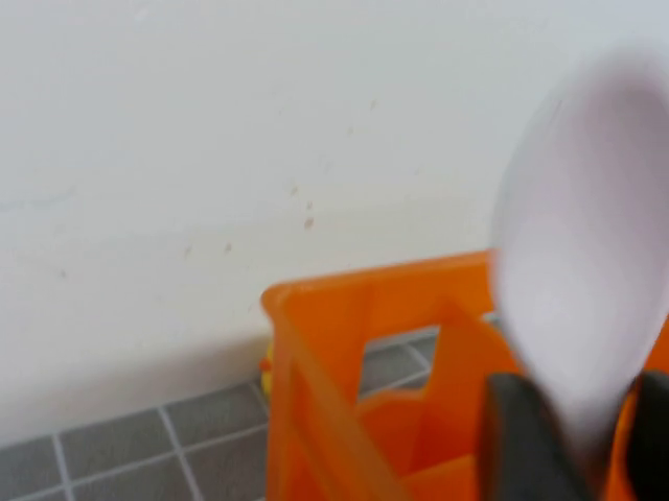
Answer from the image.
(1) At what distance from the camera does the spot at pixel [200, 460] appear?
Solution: around 280 millimeters
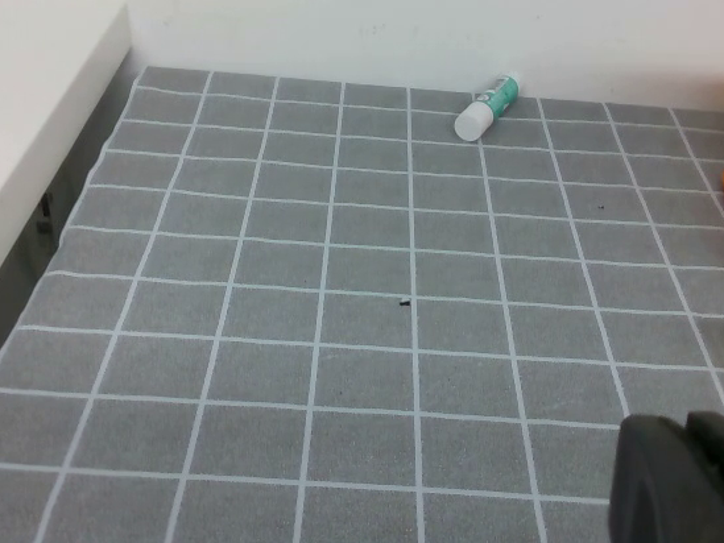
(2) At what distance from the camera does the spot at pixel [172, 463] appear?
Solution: around 315 millimeters
